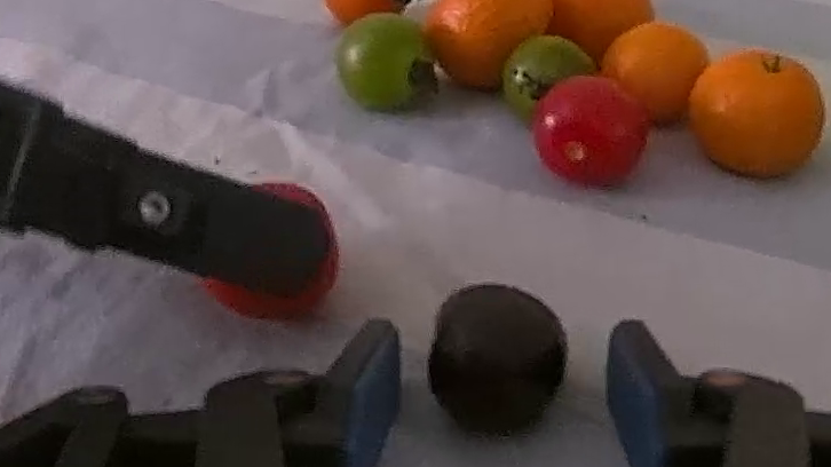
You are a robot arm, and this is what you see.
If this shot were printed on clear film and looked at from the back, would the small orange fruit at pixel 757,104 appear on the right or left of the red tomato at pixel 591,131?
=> Left.
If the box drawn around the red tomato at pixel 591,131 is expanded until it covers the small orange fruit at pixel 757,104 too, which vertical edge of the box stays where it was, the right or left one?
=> Left.
